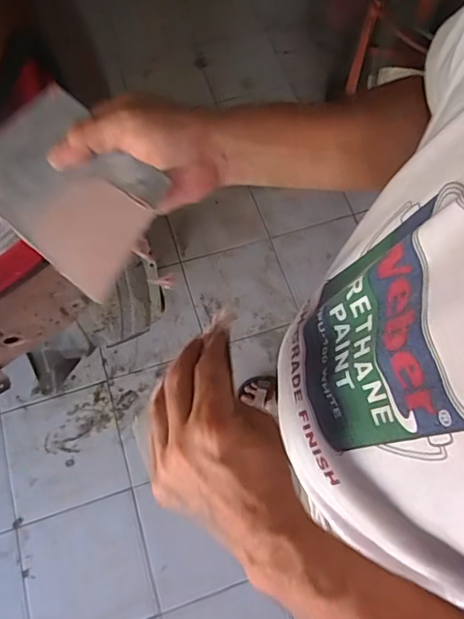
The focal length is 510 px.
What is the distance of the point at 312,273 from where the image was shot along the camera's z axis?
1597 millimetres

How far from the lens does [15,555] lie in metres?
1.303

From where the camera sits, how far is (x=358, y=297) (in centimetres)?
34.3

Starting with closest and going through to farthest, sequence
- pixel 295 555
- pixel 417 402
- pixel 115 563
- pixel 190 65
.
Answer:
pixel 417 402 → pixel 295 555 → pixel 115 563 → pixel 190 65

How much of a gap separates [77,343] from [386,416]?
0.962 meters

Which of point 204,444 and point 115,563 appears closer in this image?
point 204,444

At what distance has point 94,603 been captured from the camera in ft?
4.168

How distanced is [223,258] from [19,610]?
1.059m

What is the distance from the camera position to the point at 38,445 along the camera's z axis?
140.1 centimetres

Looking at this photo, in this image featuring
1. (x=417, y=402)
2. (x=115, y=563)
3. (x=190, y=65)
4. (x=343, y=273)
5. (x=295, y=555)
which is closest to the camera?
(x=417, y=402)

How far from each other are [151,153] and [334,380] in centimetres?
20.4

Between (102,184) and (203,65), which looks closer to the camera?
(102,184)

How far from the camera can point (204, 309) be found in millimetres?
1531

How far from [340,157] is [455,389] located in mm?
225

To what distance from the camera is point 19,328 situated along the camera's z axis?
101.0cm

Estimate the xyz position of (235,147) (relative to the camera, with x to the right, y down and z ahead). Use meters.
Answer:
(0.003, -0.121, 0.374)

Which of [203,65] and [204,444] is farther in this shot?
[203,65]

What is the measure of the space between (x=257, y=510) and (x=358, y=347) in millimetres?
124

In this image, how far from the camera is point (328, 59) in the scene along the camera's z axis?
1924 millimetres

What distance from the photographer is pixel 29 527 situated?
1324mm

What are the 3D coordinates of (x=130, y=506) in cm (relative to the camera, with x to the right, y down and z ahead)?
(-25.9, 50.2, 134.7)

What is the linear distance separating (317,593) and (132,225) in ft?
0.880

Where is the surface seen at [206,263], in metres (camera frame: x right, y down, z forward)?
(-0.079, -0.149, 1.607)
